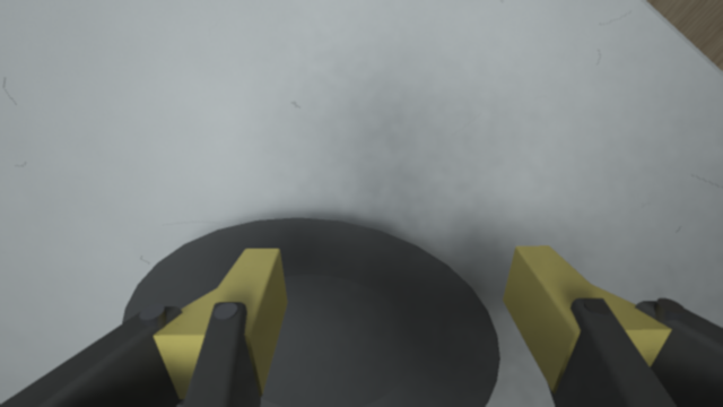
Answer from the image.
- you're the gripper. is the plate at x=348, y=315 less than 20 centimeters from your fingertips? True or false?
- True.
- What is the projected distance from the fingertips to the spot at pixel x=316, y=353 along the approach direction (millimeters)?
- It's 60 millimeters.
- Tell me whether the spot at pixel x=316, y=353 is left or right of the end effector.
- Looks like left.
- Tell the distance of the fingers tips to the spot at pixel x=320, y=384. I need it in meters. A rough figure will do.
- My estimate: 0.15 meters.
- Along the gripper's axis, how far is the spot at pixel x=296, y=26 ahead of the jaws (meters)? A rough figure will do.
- Estimated 0.07 meters.
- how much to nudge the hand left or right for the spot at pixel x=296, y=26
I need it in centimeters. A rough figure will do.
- 3 centimeters left, roughly.
